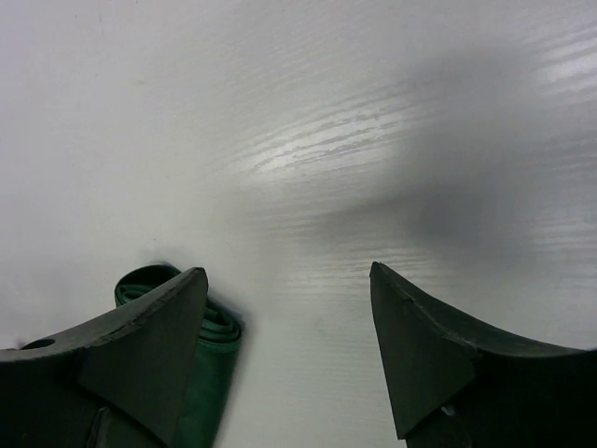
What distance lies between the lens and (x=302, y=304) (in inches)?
8.14

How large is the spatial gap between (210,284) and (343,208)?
0.107 metres

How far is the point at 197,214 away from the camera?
22.3 centimetres

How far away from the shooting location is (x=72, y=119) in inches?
9.88

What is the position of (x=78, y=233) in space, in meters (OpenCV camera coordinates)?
(-0.174, 0.006, 0.288)

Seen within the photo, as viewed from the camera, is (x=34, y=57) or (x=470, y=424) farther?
(x=34, y=57)

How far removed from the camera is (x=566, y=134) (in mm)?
130

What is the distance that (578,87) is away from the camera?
0.125 metres

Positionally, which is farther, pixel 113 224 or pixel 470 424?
pixel 113 224

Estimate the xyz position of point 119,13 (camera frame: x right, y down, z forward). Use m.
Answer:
(-0.102, -0.120, 0.205)

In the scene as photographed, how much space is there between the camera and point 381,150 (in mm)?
162

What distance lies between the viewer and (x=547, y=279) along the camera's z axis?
14.7cm

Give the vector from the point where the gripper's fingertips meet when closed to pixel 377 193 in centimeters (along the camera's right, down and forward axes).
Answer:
(4.0, -3.4, 1.9)

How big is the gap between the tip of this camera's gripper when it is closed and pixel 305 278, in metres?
0.053

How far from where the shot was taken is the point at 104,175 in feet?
0.829

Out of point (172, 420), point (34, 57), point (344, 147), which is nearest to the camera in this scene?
point (172, 420)

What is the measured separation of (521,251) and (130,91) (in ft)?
0.734

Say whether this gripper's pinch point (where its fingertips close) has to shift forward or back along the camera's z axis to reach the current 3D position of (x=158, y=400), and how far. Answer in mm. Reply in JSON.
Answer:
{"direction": "back", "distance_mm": 50}

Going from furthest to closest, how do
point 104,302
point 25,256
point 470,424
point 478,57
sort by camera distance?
point 25,256 → point 104,302 → point 478,57 → point 470,424

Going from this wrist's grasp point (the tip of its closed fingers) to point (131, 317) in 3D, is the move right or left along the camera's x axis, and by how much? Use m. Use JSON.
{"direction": "left", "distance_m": 0.037}

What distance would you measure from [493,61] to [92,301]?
325 mm

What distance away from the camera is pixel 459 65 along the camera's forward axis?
0.139 meters

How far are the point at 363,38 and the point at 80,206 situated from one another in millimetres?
237

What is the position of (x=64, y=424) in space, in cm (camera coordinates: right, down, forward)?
(-4.1, 3.4, 6.3)

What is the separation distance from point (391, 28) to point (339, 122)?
0.043 m

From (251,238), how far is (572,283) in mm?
151

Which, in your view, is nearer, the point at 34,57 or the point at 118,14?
the point at 118,14
